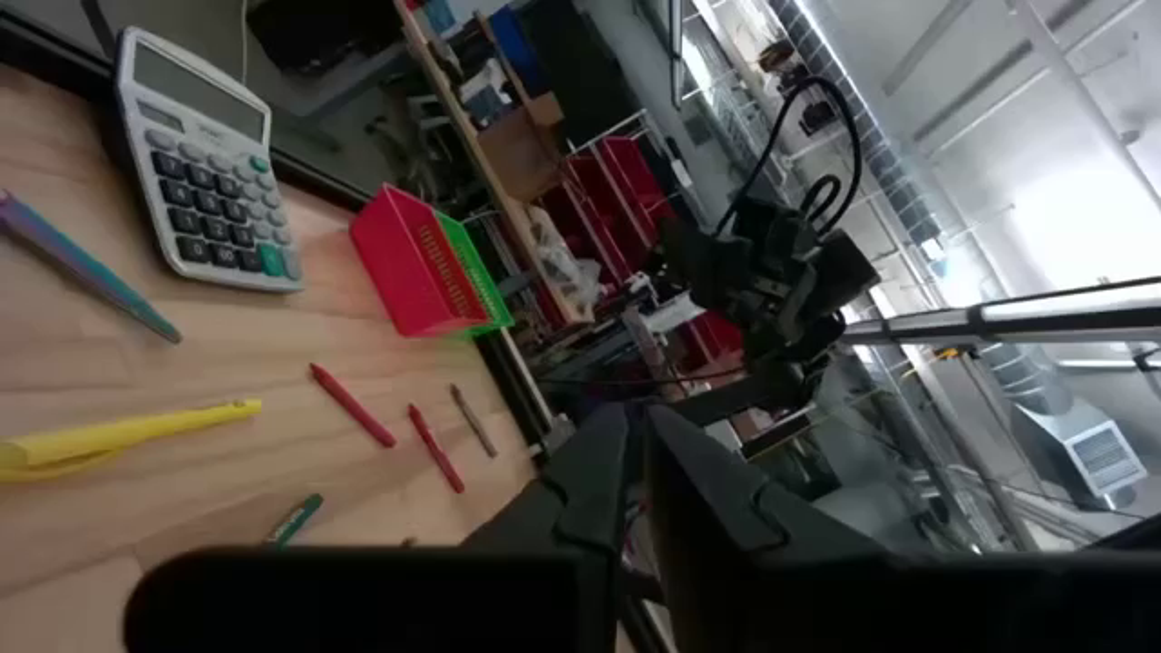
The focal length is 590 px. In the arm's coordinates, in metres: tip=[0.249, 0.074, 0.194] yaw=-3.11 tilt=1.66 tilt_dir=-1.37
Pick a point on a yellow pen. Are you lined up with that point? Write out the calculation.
Yellow pen: pixel (42, 450)
Going straight down, the gripper lands: below the picture
Offset right in the picture ≈ -0.064 m
Offset up in the picture ≈ 0.092 m
Picture right, in the arm's axes = (cos(yaw), sin(yaw)) = (cos(-3.11), sin(-3.11)) = (-1.000, -0.032)
Picture up, in the arm's axes = (-sin(yaw), cos(yaw)) = (0.032, -1.000)
Move = offset right × picture right + offset up × picture up = -0.064 × (-1.000, -0.032) + 0.092 × (0.032, -1.000) = (0.067, -0.090) m
Target = tip + move = (0.249, 0.074) + (0.067, -0.090) = (0.316, -0.016) m
Length of the move = √(0.067² + (-0.090)²) = 0.112 m
Lined up (within 0.02 m)? 0.112 ≥ 0.02, so no
